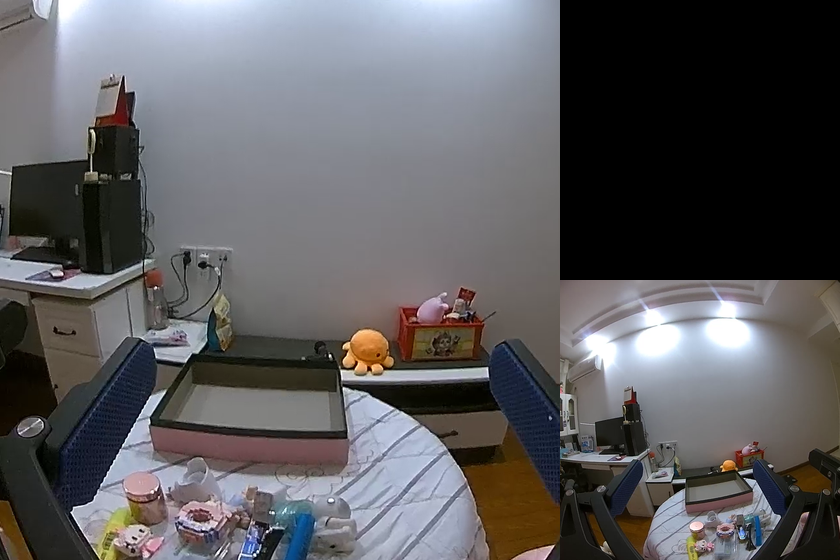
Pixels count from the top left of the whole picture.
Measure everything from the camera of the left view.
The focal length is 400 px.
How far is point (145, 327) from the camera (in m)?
1.579
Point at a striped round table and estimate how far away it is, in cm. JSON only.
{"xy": [393, 440], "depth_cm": 53.0}
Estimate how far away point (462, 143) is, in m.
1.594
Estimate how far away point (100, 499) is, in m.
0.349
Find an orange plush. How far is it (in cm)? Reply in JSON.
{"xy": [367, 350], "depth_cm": 139.2}
